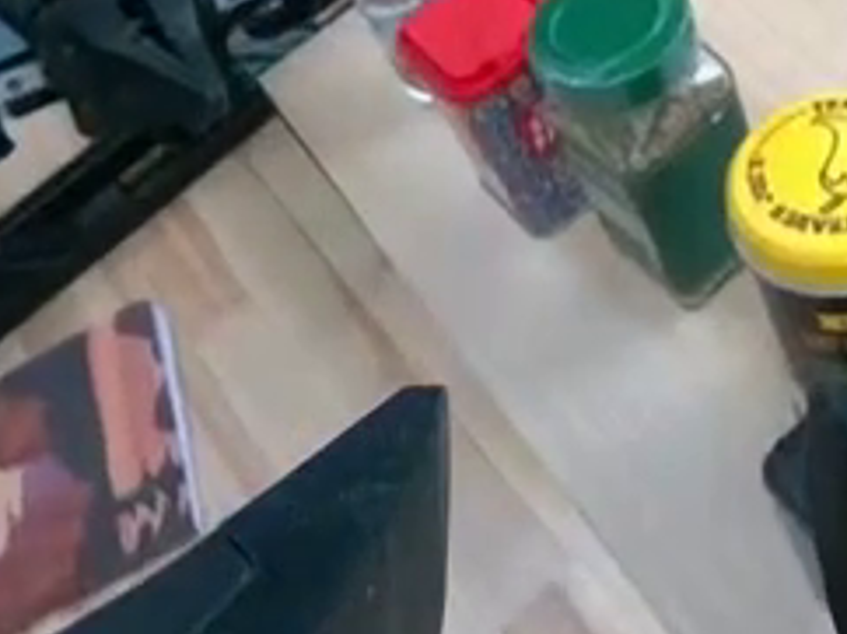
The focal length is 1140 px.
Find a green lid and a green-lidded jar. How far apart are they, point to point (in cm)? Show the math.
Green lid: pixel (614, 36), depth ≈ 30.2 cm
Green-lidded jar: pixel (642, 99), depth ≈ 30.0 cm
Offset in the image plane ≈ 1.8 cm
Depth offset = 30.2 − 30.0 = 0.2 cm
Distance = √(offset in the image plane² + depth offset²) = √(1.8² + 0.2²) = 1.8 cm
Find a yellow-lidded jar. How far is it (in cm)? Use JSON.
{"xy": [845, 166], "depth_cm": 25.0}
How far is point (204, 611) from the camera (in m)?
0.063
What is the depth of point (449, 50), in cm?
36.2
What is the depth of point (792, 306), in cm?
25.9
